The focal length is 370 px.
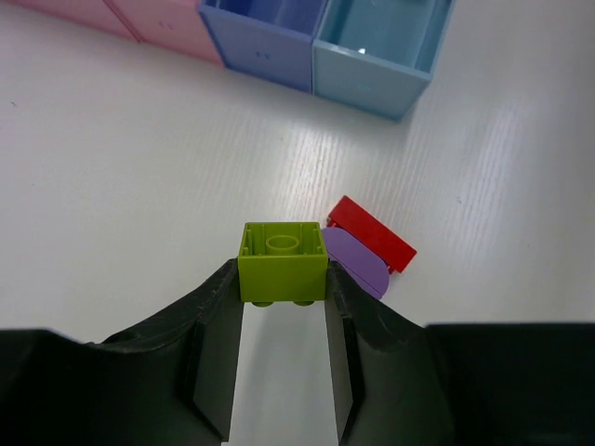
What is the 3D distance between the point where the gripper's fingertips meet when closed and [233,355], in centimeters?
4.1

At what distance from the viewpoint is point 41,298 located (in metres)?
0.281

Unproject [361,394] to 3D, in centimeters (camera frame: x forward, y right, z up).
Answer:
(6.4, 1.1, -3.0)

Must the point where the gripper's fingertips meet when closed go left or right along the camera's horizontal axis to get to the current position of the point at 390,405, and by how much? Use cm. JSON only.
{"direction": "right", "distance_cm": 2.0}

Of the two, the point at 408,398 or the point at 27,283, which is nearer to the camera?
the point at 408,398

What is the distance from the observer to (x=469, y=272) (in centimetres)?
27.3

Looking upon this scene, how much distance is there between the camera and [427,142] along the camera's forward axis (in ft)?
0.924

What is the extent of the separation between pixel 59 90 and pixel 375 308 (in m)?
0.322

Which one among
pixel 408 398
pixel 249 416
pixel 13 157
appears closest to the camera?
pixel 408 398

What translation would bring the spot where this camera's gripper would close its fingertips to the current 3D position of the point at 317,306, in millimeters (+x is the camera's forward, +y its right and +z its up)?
(126, 19, -44)

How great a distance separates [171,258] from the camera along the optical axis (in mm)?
281

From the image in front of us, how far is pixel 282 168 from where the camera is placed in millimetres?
284

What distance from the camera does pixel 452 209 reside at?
277 mm

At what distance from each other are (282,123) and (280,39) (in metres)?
0.072

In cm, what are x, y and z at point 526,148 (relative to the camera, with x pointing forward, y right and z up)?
(27.9, 17.5, 5.8)

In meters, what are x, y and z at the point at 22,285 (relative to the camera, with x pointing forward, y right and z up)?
(0.283, -0.218, -0.049)

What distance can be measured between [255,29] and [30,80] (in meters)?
0.208

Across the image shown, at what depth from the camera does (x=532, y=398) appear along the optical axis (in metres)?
0.030

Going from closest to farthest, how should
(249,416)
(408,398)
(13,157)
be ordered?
(408,398) → (249,416) → (13,157)

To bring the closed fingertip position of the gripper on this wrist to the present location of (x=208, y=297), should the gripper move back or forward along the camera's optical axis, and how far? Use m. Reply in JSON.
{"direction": "back", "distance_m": 0.047}

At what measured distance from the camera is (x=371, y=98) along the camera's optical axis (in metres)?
0.259

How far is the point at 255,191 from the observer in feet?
0.928

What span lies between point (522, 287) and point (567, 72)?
0.567 ft

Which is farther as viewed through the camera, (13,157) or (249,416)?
(13,157)

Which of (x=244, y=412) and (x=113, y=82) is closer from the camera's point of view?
(x=244, y=412)

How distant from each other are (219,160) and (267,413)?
19.5cm

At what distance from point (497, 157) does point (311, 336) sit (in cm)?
19.8
